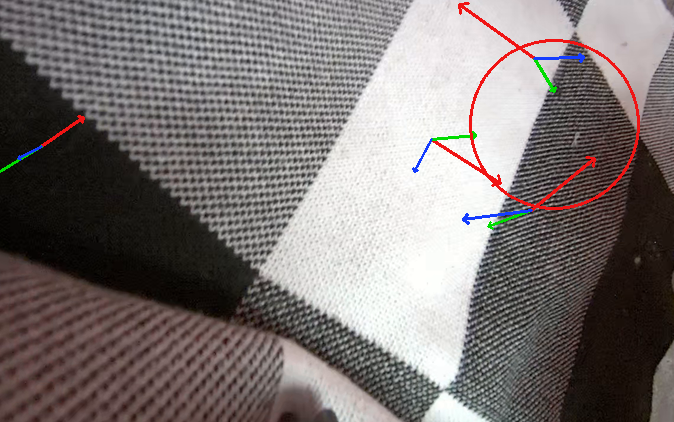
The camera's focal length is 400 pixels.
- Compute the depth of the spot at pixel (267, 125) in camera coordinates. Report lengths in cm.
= 9.8
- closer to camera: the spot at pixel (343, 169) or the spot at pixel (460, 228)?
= spot at pixel (343, 169)
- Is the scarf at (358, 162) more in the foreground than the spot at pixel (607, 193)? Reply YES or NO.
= YES
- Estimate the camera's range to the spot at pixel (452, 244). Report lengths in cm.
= 13.5
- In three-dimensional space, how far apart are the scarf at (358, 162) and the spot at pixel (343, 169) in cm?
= 0.5
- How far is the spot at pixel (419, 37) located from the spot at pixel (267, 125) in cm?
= 5.9
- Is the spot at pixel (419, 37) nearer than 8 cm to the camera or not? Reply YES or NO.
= NO
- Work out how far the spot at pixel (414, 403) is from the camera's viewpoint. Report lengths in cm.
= 12.9
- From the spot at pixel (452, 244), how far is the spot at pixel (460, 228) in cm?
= 0.6
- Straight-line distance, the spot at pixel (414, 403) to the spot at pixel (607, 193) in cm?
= 13.7
